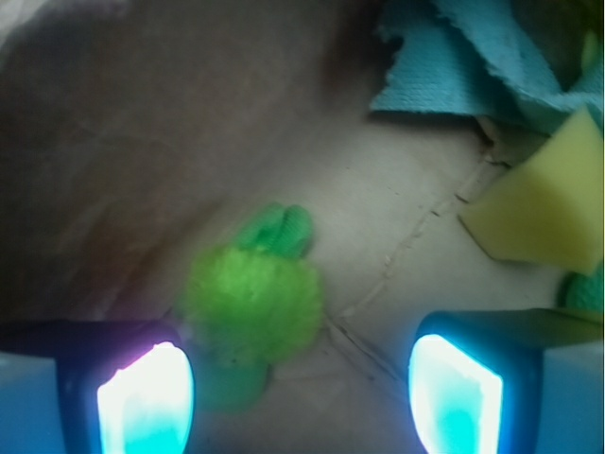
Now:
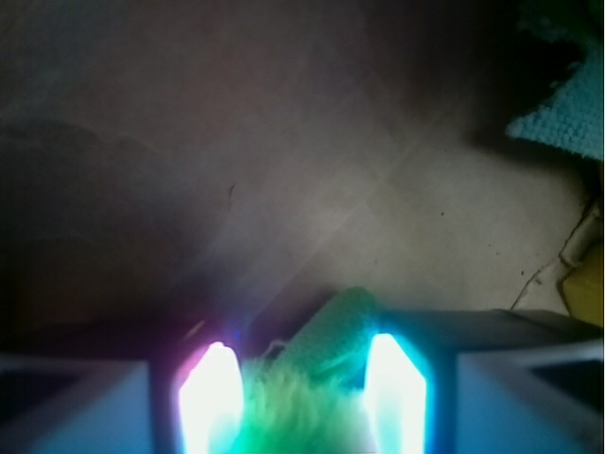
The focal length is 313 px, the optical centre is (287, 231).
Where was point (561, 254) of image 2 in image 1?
[456, 193]
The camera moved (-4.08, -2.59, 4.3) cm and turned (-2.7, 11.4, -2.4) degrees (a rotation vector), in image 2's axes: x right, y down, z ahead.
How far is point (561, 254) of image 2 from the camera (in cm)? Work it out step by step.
Same point in image 1: (456, 193)
Lens distortion: too large to triangulate
Depth ≈ 9.0 cm
